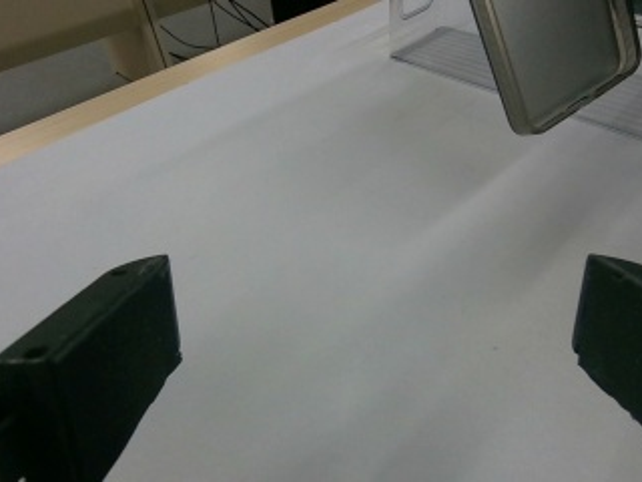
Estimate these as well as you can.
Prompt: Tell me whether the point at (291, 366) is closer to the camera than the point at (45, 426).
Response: Nope

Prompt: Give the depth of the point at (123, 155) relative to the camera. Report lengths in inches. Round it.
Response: About 13 inches

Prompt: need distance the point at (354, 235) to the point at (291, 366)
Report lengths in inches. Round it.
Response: About 4 inches

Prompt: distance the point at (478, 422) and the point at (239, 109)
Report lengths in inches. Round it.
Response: About 12 inches

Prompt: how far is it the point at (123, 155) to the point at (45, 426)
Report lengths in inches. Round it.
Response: About 12 inches

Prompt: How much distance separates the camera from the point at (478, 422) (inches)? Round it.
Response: About 7 inches

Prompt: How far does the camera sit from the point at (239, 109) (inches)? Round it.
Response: About 15 inches

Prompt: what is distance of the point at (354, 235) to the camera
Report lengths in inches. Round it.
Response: About 10 inches

